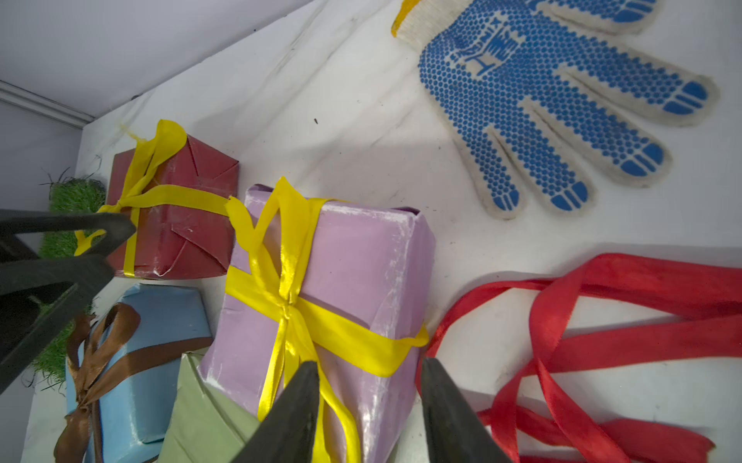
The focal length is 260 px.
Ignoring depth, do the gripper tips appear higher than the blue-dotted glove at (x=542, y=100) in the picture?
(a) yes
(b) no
b
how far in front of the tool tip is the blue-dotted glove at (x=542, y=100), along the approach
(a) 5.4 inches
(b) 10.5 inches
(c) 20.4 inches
a
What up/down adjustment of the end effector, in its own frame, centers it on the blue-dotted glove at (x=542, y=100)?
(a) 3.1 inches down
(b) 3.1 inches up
b
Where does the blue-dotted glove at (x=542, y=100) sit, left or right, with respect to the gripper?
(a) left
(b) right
b
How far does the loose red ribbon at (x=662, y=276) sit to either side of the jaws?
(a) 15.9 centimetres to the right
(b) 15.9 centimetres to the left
a
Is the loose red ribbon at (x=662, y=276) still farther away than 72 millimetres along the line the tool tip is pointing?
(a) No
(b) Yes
a
